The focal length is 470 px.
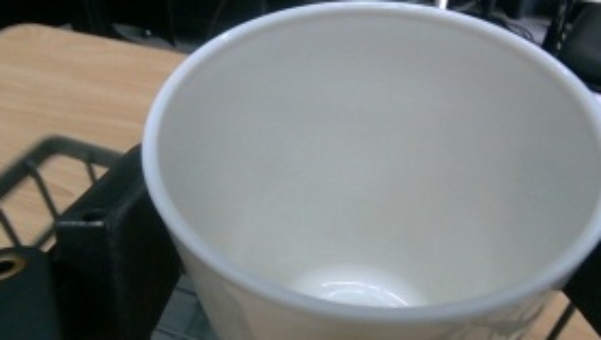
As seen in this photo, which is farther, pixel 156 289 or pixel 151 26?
pixel 151 26

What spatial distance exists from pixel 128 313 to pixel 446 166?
0.076 metres

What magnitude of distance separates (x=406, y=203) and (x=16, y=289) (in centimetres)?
9.5

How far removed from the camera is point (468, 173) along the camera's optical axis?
10.5 centimetres

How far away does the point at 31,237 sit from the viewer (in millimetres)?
287

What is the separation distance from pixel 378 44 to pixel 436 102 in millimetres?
19

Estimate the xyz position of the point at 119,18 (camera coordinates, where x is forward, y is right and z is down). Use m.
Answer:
(1.412, -0.551, -0.464)

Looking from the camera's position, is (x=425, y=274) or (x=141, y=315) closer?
(x=141, y=315)

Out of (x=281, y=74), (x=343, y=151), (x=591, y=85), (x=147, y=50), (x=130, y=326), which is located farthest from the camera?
(x=591, y=85)

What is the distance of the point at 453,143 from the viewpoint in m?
0.106

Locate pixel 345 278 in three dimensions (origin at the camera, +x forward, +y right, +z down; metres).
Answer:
(0.154, 0.015, 0.035)

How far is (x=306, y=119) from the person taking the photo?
11.2cm

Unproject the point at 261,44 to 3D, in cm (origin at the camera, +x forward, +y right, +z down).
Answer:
(9.2, -0.8, -2.5)

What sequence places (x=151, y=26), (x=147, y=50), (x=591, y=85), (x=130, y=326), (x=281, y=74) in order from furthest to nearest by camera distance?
(x=151, y=26)
(x=591, y=85)
(x=147, y=50)
(x=281, y=74)
(x=130, y=326)

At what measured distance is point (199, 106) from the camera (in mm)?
86

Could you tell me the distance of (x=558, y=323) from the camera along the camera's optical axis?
0.535 feet

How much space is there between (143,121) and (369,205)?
286 mm

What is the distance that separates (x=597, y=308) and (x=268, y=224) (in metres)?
0.077

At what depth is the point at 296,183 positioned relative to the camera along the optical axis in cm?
12.6

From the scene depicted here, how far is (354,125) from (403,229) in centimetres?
3.8

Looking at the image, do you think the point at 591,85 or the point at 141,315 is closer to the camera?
the point at 141,315

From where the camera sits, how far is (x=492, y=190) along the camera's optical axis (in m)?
0.098

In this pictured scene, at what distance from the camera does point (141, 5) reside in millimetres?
1394
